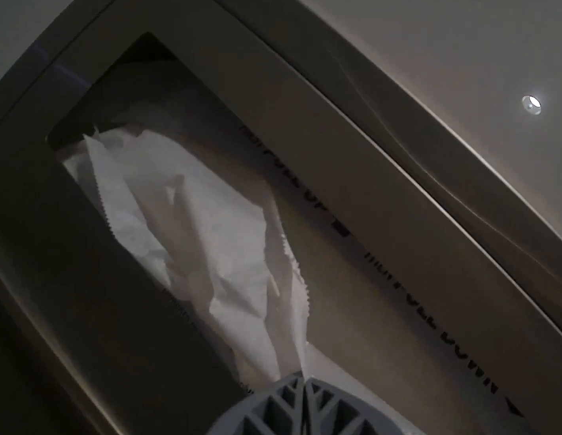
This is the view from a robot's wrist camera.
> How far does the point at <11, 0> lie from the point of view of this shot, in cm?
approximately 24.1 centimetres
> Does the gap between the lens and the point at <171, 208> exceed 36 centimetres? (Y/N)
N
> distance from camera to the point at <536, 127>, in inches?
approximately 6.1 inches
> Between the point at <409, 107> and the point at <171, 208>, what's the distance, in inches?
approximately 4.2 inches
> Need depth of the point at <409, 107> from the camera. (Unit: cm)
approximately 16.2 centimetres
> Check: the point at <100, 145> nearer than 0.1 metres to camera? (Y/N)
N
